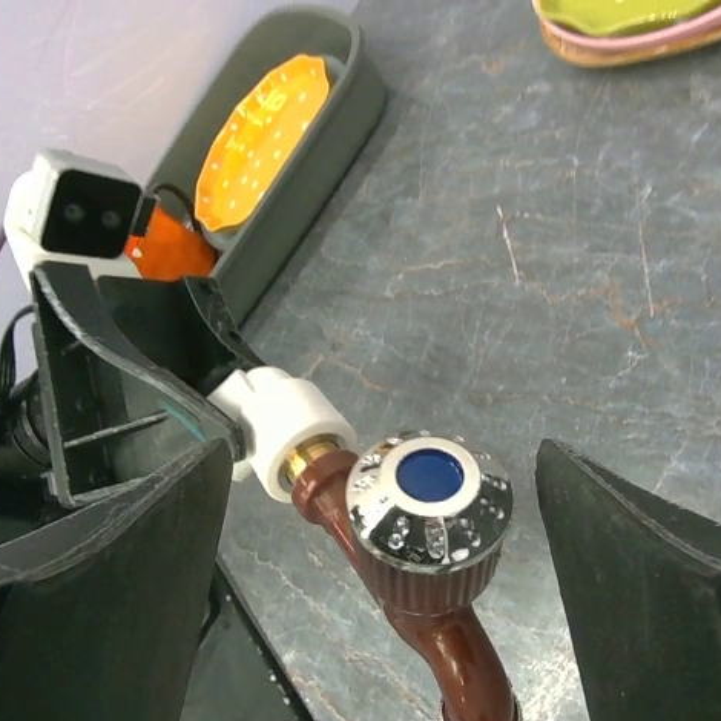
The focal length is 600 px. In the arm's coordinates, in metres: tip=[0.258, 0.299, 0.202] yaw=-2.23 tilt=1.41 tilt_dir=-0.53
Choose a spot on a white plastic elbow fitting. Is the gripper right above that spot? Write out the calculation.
White plastic elbow fitting: pixel (283, 413)
Going straight down, the gripper lands at: (383, 453)
Gap right in the picture ≈ -0.061 m
Gap up in the picture ≈ 0.034 m
Picture right, in the arm's axes = (cos(yaw), sin(yaw)) = (cos(-2.23), sin(-2.23)) = (-0.612, -0.790)
Picture up, in the arm's axes = (-sin(yaw), cos(yaw)) = (0.790, -0.612)
Move = gap right × picture right + gap up × picture up = -0.061 × (-0.612, -0.790) + 0.034 × (0.790, -0.612) = (0.064, 0.027) m
Goal = tip + move = (0.258, 0.299) + (0.064, 0.027) = (0.322, 0.326) m
Length of the move = √(0.064² + 0.027²) = 0.069 m
Lined up (within 0.02 m)? 0.069 ≥ 0.02, so no
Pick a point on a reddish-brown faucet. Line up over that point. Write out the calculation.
Reddish-brown faucet: pixel (427, 563)
Going straight down, the gripper lands at: (383, 453)
Gap right in the picture ≈ 0.010 m
Gap up in the picture ≈ -0.028 m
Picture right, in the arm's axes = (cos(yaw), sin(yaw)) = (cos(-2.23), sin(-2.23)) = (-0.612, -0.790)
Picture up, in the arm's axes = (-sin(yaw), cos(yaw)) = (0.790, -0.612)
Move = gap right × picture right + gap up × picture up = 0.010 × (-0.612, -0.790) + (-0.028) × (0.790, -0.612) = (-0.028, 0.009) m
Goal = tip + move = (0.258, 0.299) + (-0.028, 0.009) = (0.230, 0.308) m
Length of the move = √((-0.028)² + 0.009²) = 0.029 m
Lined up before moving (within 0.02 m)? 0.029 ≥ 0.02, so no
